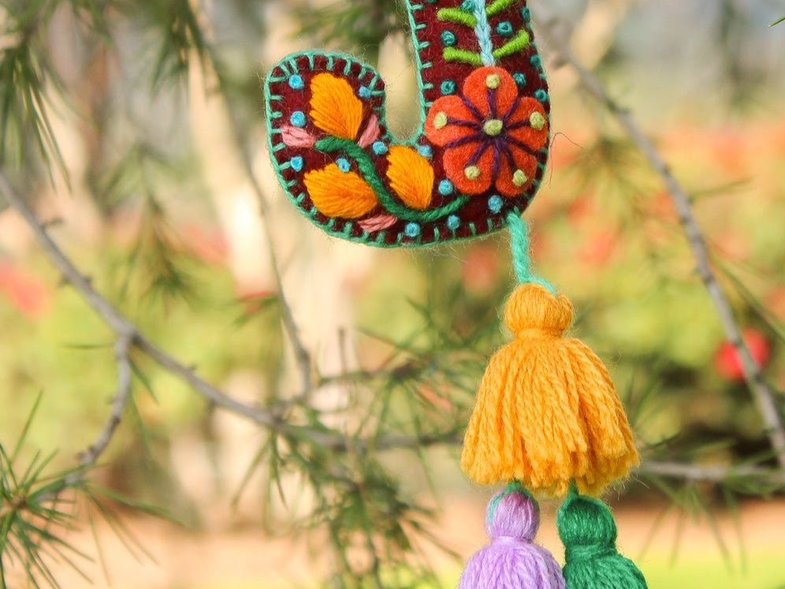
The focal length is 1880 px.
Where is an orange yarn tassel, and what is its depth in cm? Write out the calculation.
Position in the image: (548, 404)
Opposite edges: (527, 283), (560, 491)
Span in the image = √((560 - 527)² + (491 - 283)²) = 211 px
True span ≈ 4.5 cm
Distance = focal length · true span / span in the image = 1880 · 4.5 / 211 = 40.1 cm
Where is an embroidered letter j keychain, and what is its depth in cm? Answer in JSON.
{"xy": [456, 196], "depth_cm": 42.7}
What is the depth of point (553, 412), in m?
0.40
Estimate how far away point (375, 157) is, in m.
0.42
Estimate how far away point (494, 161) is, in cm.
42.5
